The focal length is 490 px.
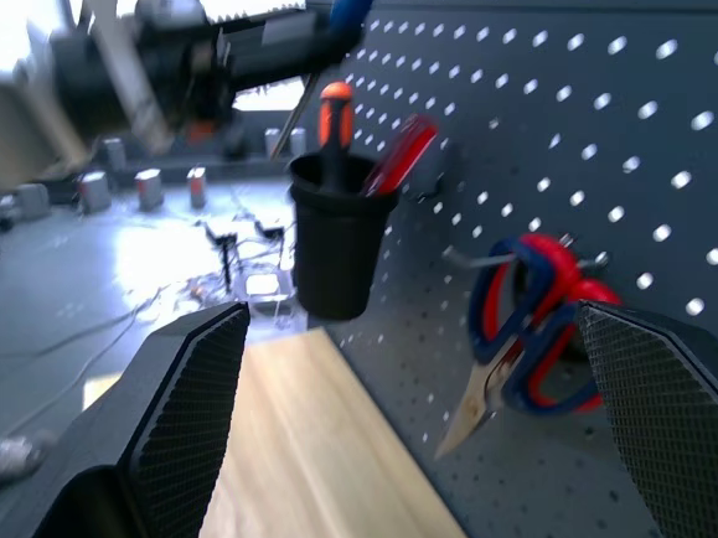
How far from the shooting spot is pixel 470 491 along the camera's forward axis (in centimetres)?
39.1

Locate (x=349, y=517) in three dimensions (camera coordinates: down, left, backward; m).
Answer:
(0.213, 0.008, -0.416)

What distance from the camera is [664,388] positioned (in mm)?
76

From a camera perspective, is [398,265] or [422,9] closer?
[422,9]

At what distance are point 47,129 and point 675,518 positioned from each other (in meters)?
0.24

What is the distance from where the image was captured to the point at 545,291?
0.22 m

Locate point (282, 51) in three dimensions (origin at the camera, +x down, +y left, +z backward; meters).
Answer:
(-0.104, 0.037, -0.233)

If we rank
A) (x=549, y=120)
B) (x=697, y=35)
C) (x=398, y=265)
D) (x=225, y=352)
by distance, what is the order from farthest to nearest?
(x=398, y=265)
(x=549, y=120)
(x=697, y=35)
(x=225, y=352)

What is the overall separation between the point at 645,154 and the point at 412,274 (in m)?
0.23

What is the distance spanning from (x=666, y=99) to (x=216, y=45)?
19.3cm

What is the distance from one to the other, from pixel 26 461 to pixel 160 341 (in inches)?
59.22

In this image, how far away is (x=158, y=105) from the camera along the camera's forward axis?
0.22 m

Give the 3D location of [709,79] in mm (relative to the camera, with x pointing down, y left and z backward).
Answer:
(-69, -128, -176)

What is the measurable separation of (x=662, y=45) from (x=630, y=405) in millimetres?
169

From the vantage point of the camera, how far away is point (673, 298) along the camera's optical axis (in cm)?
20.2

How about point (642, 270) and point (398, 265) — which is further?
point (398, 265)

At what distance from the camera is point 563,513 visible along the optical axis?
0.29m

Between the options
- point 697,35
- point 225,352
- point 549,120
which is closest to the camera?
point 225,352

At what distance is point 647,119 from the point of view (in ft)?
0.65

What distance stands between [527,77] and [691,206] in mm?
110

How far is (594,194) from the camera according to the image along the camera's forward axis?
0.752 feet

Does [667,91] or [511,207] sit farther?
[511,207]

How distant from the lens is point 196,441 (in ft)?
0.25
